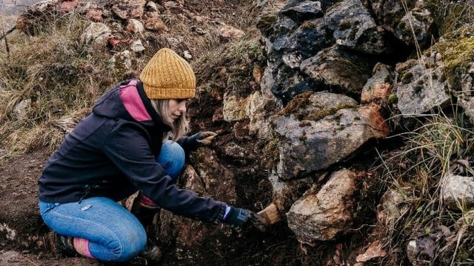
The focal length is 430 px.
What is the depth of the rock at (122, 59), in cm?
521.5
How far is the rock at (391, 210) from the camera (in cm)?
214.3
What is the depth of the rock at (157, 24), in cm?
567.2
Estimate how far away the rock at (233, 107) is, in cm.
366.2
